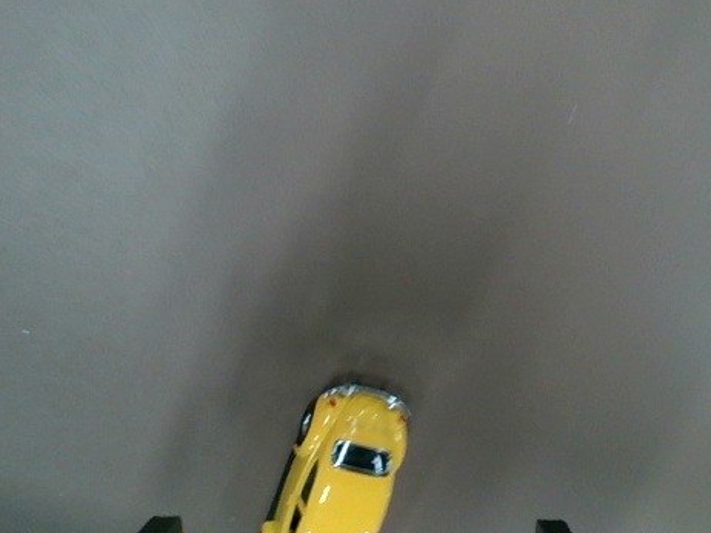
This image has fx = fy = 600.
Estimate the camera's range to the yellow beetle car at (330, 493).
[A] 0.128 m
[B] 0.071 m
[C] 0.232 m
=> C
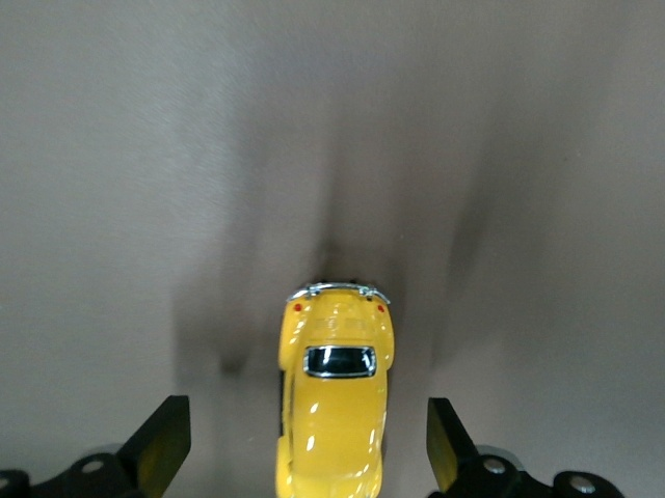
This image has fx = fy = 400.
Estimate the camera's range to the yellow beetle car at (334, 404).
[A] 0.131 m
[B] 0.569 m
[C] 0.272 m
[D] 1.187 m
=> A
